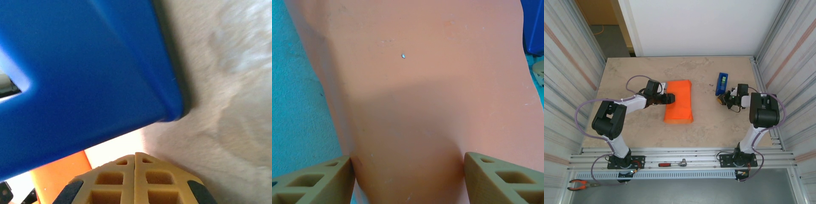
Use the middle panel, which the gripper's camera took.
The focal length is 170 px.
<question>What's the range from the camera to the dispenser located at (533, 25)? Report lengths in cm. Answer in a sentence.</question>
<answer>The z-distance from the camera to the dispenser located at (533, 25) is 27.1 centimetres.</answer>
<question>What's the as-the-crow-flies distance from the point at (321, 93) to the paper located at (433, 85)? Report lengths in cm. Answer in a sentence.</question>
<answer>A string stretched from the point at (321, 93) to the paper located at (433, 85) would measure 8.1 centimetres.</answer>
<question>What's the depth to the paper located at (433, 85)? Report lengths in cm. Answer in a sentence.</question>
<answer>The paper located at (433, 85) sits 9.7 centimetres from the camera.</answer>
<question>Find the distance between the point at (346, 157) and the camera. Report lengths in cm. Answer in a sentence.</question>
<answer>From the lens, the point at (346, 157) is about 8.8 centimetres away.</answer>
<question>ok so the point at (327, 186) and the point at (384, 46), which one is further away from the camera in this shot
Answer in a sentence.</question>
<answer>Seen from the camera, of the point at (327, 186) and the point at (384, 46) the further one is the point at (384, 46).</answer>
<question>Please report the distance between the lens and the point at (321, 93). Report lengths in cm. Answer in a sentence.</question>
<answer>The distance between the lens and the point at (321, 93) is 12.0 centimetres.</answer>
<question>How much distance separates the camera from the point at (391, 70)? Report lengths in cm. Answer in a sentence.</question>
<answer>Seen from the camera, the point at (391, 70) lies at a depth of 8.8 centimetres.</answer>
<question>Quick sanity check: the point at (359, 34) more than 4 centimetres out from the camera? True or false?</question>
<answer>true</answer>
